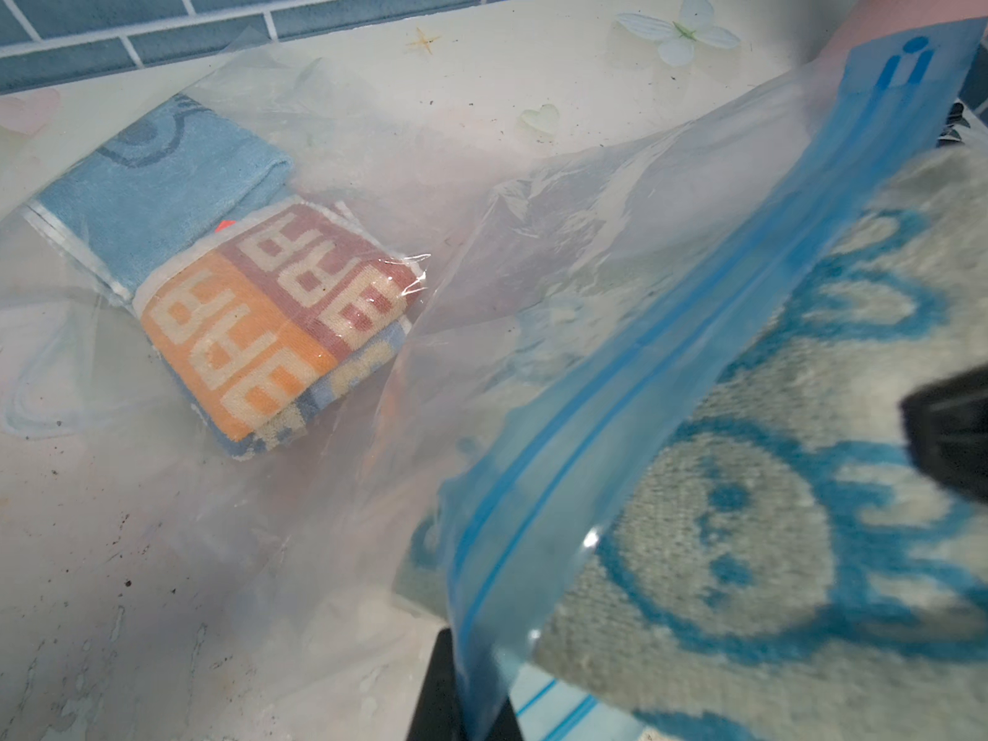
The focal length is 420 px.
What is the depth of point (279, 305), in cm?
23.4
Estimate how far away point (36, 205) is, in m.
0.291
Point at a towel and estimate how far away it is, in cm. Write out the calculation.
Position in the image: (184, 171)
Opposite edges: (69, 254), (248, 131)
Size in the image = √((248 − 69)² + (254 − 131)²) = 217 px
Physical size ≈ 14.7 cm
Distance = focal length × physical size ÷ size in the image = 420 × 14.7 ÷ 217 = 28.5 cm
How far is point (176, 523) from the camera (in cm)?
23.3
